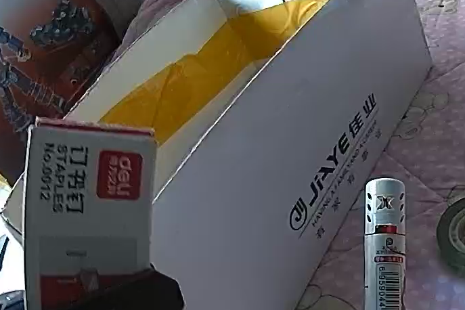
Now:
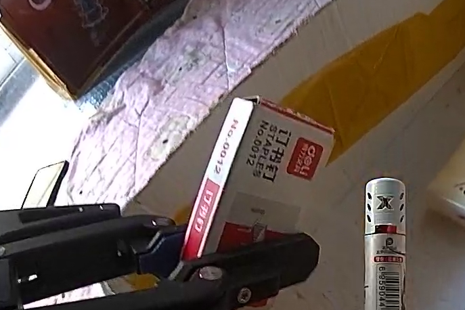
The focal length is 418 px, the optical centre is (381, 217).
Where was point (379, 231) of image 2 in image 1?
moved
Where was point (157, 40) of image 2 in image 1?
hidden
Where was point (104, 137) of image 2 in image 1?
hidden
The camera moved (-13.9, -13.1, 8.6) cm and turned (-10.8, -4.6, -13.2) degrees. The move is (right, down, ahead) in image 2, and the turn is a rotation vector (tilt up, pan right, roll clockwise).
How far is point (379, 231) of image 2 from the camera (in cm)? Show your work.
Same point in image 1: it moved, so can't triangulate
Estimated depth ≈ 10.8 cm
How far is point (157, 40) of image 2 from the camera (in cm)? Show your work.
Same point in image 1: hidden, so can't triangulate
Estimated depth ≈ 49.1 cm
